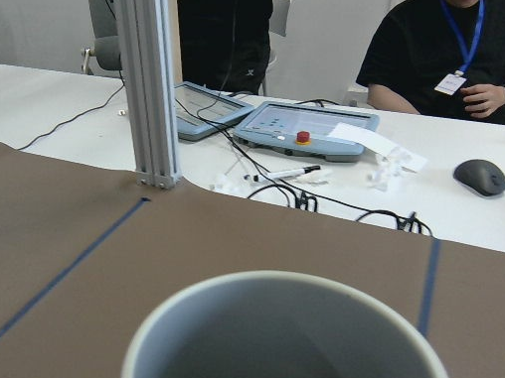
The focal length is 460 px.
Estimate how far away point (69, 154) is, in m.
1.06
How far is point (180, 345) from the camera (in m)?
0.14
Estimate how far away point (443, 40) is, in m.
1.42
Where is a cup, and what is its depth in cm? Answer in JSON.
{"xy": [256, 362], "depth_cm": 15.0}
